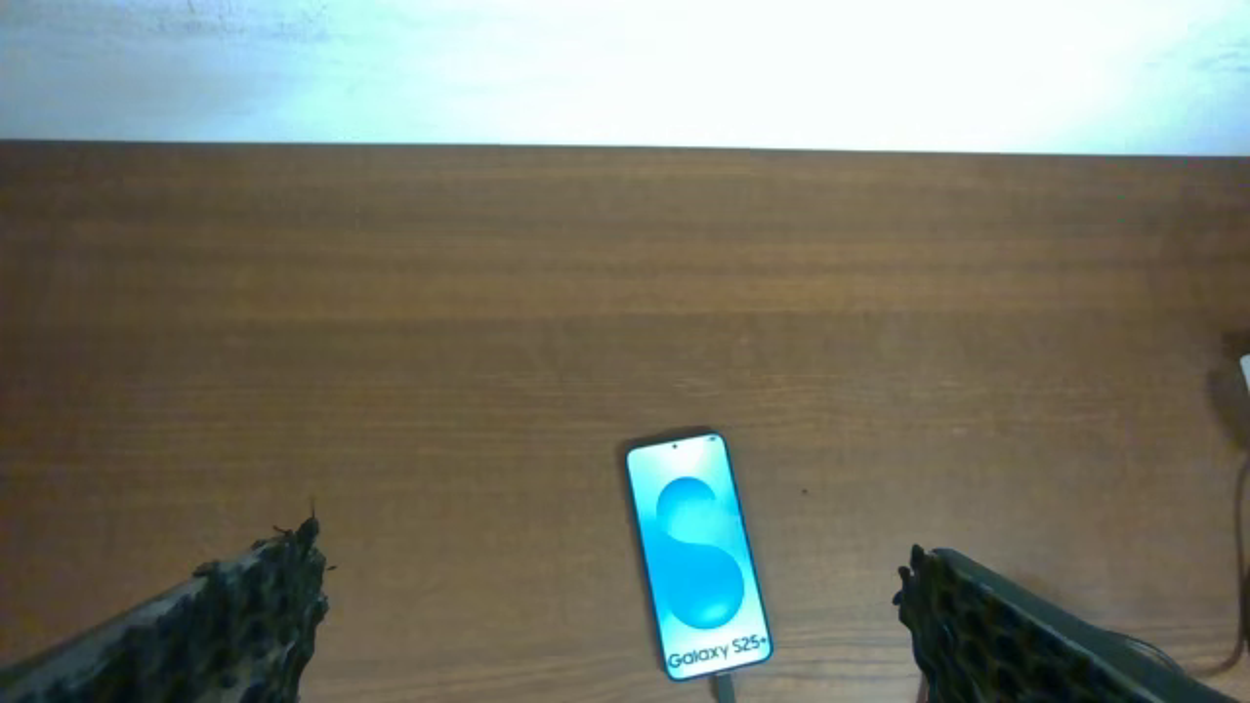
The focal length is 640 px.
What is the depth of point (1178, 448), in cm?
50.9
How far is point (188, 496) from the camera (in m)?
0.43
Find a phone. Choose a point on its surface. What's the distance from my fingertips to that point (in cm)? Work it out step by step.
Where the fingertips would meet: pixel (619, 577), depth ≈ 9.5 cm
Phone: pixel (692, 530), depth ≈ 44.9 cm
Ahead = object depth - fingertip depth = 44.9 - 9.5 = 35.4 cm
Right of the fingertips ≈ 4.8 cm
Down from the fingertips ≈ 9.2 cm
Total distance = √(ahead² + right² + down²) = √(35.4² + 4.8² + 9.2²) = 36.9 cm
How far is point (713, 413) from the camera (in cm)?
48.1
